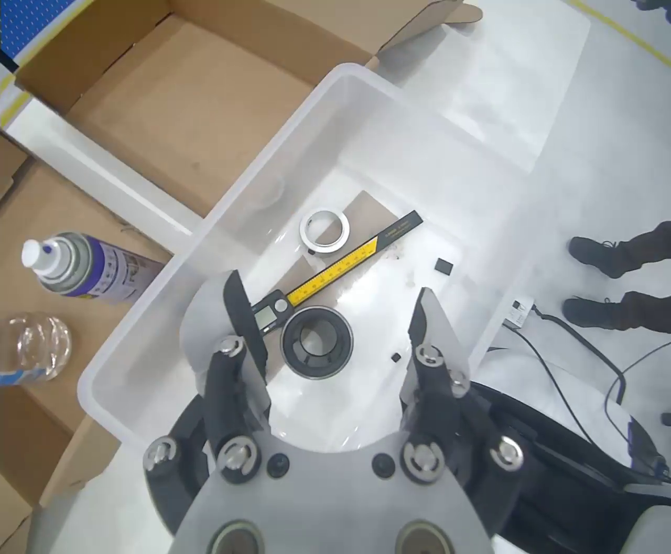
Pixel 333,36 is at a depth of 22.6 cm.
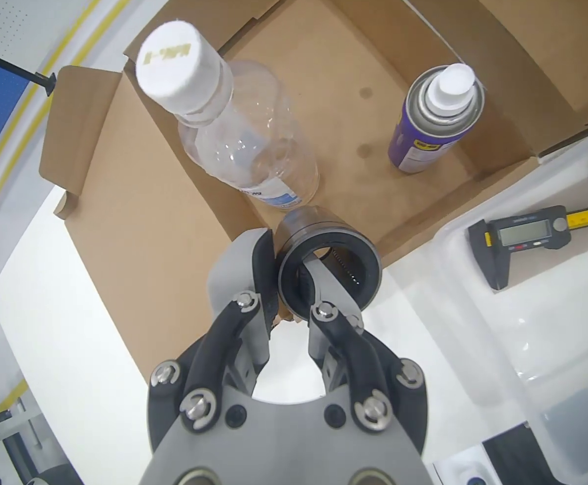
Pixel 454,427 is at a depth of 22.4 cm.
